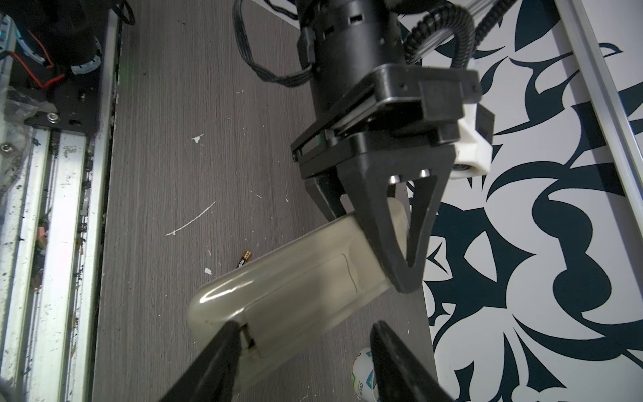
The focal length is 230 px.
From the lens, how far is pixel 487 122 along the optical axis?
6.60 inches

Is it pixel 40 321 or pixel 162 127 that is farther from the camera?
pixel 162 127

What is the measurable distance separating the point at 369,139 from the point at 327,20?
0.07 metres

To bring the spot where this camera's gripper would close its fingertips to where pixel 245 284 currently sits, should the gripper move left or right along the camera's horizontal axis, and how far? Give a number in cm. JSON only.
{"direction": "left", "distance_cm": 2.6}

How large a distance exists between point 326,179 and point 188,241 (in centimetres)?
25.9

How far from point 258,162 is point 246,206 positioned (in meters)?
0.08

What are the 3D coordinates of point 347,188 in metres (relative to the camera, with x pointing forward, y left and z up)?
(0.115, -0.021, 0.007)

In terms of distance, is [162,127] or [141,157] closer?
[141,157]

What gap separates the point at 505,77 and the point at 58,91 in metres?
0.86

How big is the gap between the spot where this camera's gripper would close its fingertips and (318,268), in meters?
0.03

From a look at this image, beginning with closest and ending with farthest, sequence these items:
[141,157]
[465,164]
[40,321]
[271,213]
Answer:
[465,164]
[40,321]
[141,157]
[271,213]

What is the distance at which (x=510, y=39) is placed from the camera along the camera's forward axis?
553 mm

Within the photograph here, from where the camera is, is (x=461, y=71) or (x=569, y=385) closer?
(x=461, y=71)

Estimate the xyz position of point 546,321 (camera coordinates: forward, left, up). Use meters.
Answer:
(0.486, -0.521, -0.237)

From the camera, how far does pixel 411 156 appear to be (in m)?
0.11

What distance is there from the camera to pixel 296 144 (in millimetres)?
162

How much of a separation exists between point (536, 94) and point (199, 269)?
776mm

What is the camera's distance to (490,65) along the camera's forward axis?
1.912 feet

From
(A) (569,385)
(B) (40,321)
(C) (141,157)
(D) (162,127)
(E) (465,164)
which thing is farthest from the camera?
(A) (569,385)

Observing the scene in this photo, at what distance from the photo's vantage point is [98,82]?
0.29 m

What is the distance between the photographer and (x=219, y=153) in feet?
1.22

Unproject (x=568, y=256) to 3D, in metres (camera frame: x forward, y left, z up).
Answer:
(0.465, -0.543, -0.102)

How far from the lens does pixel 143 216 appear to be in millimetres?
294

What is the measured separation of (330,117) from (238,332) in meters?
0.10

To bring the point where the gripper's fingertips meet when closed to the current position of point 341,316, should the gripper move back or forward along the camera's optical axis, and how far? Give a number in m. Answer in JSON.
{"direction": "forward", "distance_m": 0.023}

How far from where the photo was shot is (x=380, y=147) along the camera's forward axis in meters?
0.10

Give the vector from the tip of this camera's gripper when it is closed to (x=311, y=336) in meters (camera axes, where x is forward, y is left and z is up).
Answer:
(0.015, -0.004, -0.010)
